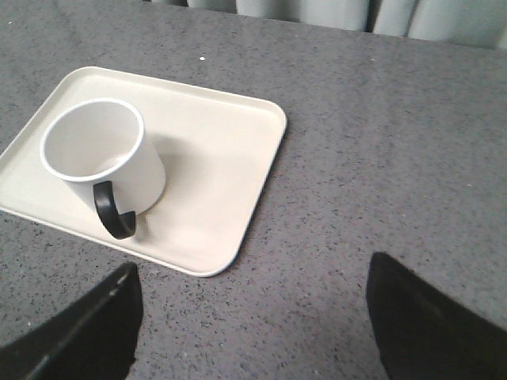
Q1. Looking at the image, how far left or right of the fingertips is the mug at (97,148) (centimeters)? Digits only. Use signs: + is right.
A1. -16.8

Q2. Is the mug at (97,148) still farther away than 70 centimeters along the line the tool tip is pointing?
A2. No.

